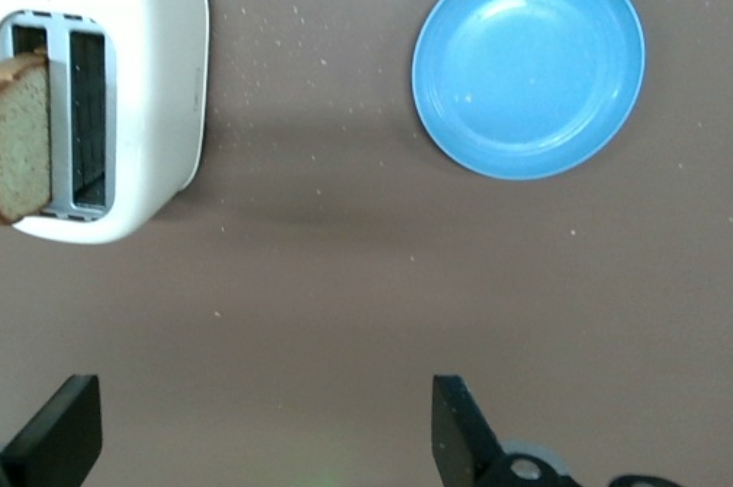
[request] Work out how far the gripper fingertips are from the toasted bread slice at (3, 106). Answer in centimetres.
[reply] Close to 27.0 centimeters.
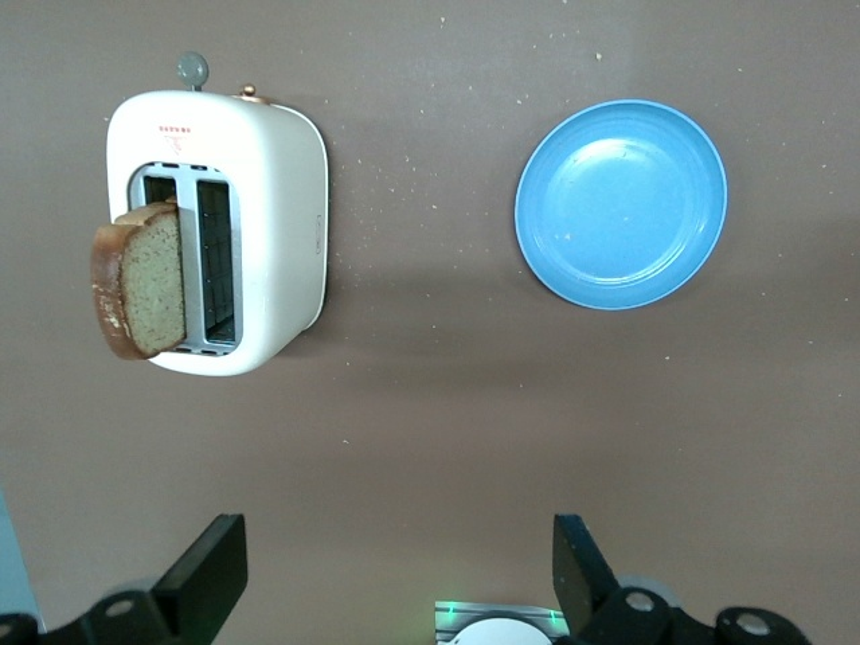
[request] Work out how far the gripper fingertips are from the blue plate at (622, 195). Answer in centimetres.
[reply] Close to 44.0 centimeters.
